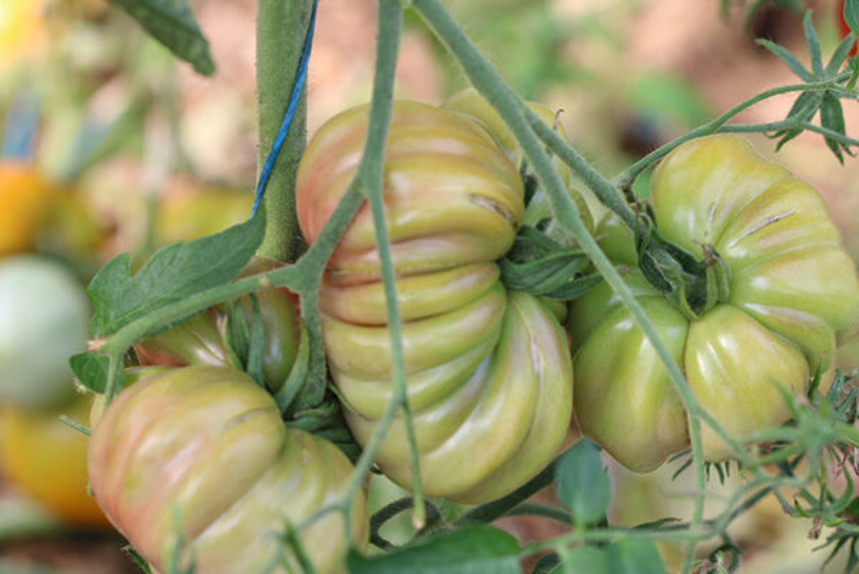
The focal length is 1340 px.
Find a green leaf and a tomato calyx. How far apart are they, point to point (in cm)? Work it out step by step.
Green leaf: pixel (169, 275), depth ≈ 37.3 cm
Tomato calyx: pixel (682, 271), depth ≈ 37.9 cm
Offset in the image plane ≈ 14.4 cm
Depth offset = 37.9 − 37.3 = 0.6 cm
Distance = √(offset in the image plane² + depth offset²) = √(14.4² + 0.6²) = 14.4 cm
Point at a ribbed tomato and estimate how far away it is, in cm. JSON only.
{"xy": [440, 304], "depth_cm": 34.9}
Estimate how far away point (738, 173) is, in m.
0.389
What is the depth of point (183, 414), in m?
0.348
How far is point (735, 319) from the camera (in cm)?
37.6
